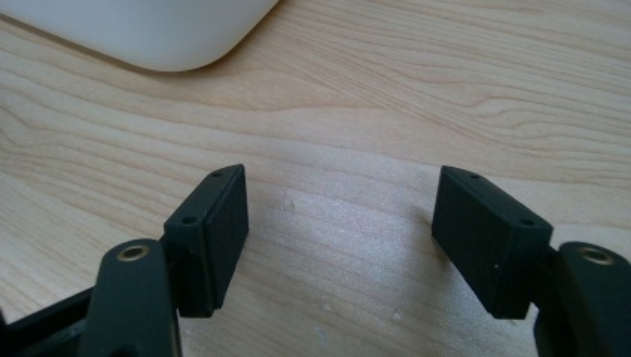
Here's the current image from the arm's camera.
From where the picture was taken, point (282, 165) is about 5 inches away.
distance from the tub located at (149, 37) to point (284, 264) is roughly 4 inches
The tub located at (149, 37) appears at a camera distance of 4 inches.
The camera sees point (241, 140) at a depth of 5 inches.
Of point (447, 249) and point (280, 94), the one with the larger depth is point (280, 94).
The 3D distance between point (325, 336) and point (48, 240) comes to 4 inches.
Measured from the camera, point (325, 336) is 4 inches away.
The camera sees point (48, 240) at a depth of 4 inches.
